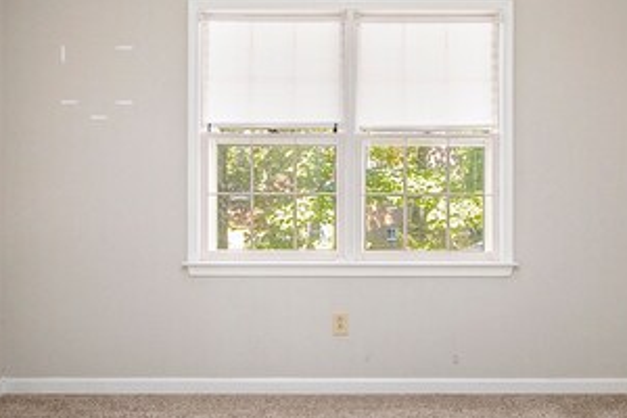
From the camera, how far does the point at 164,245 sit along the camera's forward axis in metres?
4.06

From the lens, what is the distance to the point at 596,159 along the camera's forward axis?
3.95 m

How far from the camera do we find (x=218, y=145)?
4112mm

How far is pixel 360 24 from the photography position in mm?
4036

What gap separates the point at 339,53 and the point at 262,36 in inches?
17.9

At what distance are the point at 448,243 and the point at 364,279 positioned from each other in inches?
21.1

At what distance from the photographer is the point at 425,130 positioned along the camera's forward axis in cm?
403

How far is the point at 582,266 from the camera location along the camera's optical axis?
3.96m

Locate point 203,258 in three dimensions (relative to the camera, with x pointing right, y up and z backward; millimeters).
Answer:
(-626, -282, -4100)

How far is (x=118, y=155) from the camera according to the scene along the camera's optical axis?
13.4 ft

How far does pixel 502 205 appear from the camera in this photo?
157 inches

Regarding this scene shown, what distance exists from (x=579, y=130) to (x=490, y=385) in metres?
1.54

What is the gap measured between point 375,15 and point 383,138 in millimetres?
705

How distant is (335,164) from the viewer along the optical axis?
13.4 ft

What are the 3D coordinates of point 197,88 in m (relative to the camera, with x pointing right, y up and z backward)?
(-0.65, 0.68, -4.04)

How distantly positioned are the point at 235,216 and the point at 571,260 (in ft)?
6.41

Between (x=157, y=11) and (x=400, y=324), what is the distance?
7.38 feet

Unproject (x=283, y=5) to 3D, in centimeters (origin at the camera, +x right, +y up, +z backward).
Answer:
(-17, 115, -401)
